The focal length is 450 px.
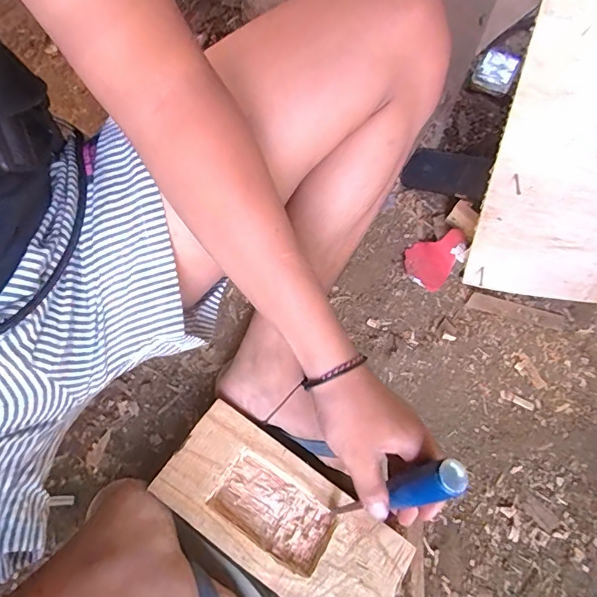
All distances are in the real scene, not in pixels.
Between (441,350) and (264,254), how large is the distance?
1.281 feet

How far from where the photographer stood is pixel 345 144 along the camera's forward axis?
0.379 metres

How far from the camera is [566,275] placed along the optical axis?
1.926ft

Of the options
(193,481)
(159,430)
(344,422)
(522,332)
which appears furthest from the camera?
(522,332)

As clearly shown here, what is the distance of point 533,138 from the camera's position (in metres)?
0.452

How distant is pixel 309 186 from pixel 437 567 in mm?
445

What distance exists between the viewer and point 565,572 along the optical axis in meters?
0.516

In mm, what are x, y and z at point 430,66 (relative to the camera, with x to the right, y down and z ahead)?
(101, -178, 349)

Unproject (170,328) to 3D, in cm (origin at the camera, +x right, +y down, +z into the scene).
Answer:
(-10.2, 2.4, 36.2)

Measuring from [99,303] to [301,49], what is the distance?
24.7 cm

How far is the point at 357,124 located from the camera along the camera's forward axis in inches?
14.59

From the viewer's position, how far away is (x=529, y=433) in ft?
1.895

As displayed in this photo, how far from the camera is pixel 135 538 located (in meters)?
0.426

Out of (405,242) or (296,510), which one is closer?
(296,510)

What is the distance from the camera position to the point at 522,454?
56.7 centimetres

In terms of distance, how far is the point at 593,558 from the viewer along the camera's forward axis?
52.2 cm

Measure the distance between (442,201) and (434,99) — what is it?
12.61 inches

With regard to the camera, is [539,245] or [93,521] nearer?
[93,521]

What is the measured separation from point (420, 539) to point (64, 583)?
364mm

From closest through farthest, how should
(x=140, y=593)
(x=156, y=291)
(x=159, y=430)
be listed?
(x=156, y=291)
(x=140, y=593)
(x=159, y=430)

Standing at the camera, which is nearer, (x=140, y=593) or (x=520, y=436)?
(x=140, y=593)

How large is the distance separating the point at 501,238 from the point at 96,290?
0.470 m

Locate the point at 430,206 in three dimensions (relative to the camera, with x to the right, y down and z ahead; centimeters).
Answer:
(20.0, -14.0, 68.5)
